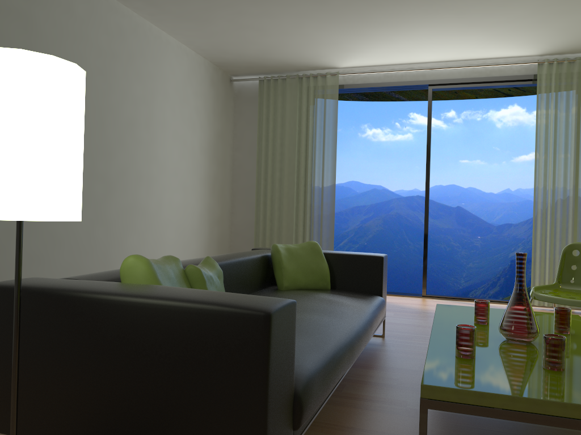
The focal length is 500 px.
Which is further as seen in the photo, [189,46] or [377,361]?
[189,46]

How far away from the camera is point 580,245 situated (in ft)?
11.8

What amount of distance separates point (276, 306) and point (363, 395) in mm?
1307

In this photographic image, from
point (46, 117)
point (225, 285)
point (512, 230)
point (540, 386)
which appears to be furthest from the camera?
point (512, 230)

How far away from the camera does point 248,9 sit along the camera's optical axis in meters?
4.29

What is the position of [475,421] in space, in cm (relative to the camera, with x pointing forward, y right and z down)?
(221, 81, 90)

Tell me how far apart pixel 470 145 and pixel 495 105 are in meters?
1.02

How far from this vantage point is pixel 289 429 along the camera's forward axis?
1.54m

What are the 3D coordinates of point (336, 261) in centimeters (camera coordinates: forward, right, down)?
(365, 33, 32)

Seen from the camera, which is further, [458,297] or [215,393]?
[458,297]

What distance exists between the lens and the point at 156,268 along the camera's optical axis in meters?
1.87

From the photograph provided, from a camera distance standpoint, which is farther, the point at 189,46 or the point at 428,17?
the point at 189,46

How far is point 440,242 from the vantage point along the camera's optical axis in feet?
38.1

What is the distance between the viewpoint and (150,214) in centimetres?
474

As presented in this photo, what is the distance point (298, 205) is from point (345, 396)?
3.75 metres

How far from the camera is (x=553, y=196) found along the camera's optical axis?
5203 millimetres

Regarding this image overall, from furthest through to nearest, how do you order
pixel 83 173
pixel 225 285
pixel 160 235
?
pixel 160 235 → pixel 83 173 → pixel 225 285

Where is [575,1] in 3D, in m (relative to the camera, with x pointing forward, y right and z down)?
(3.95, 2.23, -1.70)

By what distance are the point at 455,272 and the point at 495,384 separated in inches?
408

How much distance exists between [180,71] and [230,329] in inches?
170

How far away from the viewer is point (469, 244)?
11.4m

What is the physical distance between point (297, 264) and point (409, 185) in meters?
8.80

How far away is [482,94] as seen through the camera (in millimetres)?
11350
